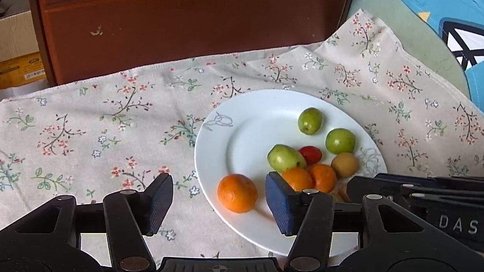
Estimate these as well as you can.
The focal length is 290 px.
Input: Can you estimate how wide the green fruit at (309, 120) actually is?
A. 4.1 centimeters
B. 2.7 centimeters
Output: B
